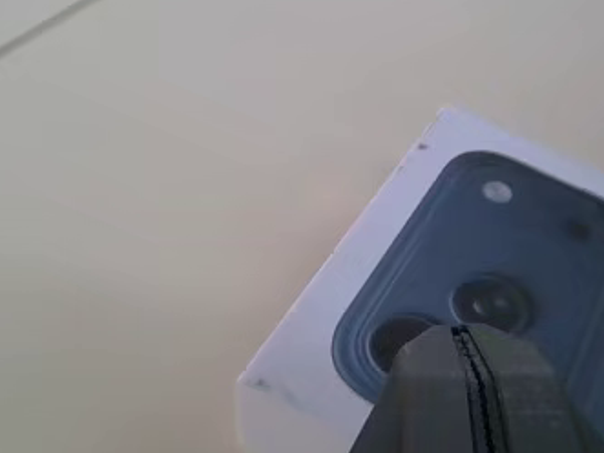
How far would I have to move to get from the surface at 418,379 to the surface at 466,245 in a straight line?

About 7 centimetres.

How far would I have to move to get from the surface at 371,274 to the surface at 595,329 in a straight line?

About 4 centimetres.

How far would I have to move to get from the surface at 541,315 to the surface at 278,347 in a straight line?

About 5 centimetres.

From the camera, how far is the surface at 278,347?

About 12 centimetres.

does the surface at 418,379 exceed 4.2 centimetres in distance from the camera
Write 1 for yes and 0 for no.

1

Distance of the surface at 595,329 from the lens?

About 12 centimetres.

